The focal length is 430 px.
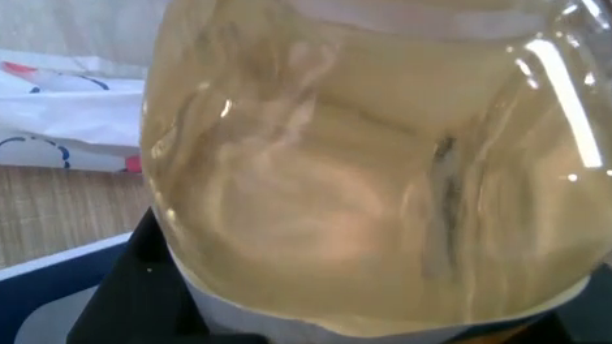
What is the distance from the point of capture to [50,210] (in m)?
0.21

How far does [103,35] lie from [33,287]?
0.558ft

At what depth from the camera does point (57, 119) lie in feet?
0.59

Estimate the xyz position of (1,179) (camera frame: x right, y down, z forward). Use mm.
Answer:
(-144, 3, 198)

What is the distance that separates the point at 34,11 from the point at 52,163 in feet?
0.32

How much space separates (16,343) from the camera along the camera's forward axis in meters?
0.14

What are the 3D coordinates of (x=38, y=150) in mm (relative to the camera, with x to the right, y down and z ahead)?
(-124, -10, 193)

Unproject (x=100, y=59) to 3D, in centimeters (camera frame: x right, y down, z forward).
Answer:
(-12.4, -6.8, 25.2)

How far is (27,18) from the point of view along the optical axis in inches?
8.94

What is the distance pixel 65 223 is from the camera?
21.5 cm

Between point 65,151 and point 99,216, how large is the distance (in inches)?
1.81

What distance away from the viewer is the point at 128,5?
28.5 centimetres

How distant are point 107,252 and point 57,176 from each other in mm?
74

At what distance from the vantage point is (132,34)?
0.28m

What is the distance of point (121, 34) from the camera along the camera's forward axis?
0.895 feet

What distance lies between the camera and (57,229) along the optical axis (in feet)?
0.69
